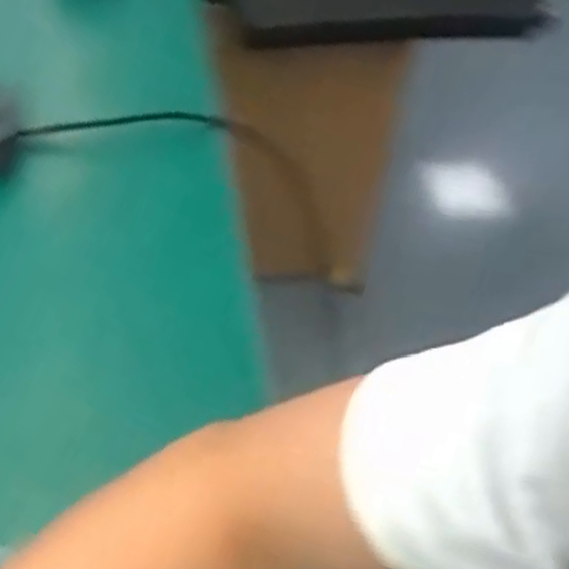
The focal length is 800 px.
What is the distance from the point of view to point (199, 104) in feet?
4.03

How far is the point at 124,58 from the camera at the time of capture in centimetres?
113.1

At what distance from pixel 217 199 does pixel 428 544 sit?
380 millimetres

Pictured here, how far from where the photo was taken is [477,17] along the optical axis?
1169 millimetres

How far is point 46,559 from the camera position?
32.2 cm

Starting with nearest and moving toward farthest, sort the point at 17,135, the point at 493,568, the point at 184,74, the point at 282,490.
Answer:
the point at 493,568 → the point at 282,490 → the point at 17,135 → the point at 184,74

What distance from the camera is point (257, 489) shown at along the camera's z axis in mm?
326

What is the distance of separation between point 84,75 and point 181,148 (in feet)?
2.25

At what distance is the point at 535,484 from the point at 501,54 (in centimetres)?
109.5

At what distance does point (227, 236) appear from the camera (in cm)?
61.2

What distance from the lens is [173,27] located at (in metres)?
1.03

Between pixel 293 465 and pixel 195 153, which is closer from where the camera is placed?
pixel 293 465

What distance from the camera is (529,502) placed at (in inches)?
10.10

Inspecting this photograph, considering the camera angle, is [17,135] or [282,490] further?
[17,135]

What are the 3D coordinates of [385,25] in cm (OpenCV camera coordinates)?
(13.5, -35.0, 109.2)

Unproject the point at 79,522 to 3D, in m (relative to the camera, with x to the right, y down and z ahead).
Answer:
(-0.086, 0.099, 0.327)

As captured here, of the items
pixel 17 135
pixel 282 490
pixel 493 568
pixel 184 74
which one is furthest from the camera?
pixel 184 74

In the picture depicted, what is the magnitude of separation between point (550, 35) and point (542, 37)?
1.7 centimetres

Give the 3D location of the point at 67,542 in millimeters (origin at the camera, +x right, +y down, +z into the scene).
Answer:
(-90, 107, 324)

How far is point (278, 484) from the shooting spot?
326 millimetres

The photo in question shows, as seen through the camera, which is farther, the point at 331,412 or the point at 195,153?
the point at 195,153

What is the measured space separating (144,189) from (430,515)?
381mm
